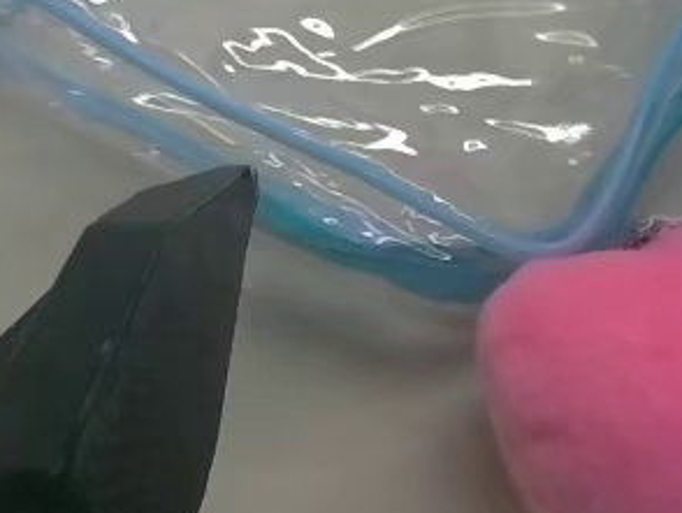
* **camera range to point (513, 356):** 16.6 cm.
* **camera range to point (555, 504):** 16.1 cm.
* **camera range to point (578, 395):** 15.8 cm.
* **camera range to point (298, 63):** 25.4 cm.
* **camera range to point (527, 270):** 17.5 cm.
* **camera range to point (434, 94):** 25.0 cm.
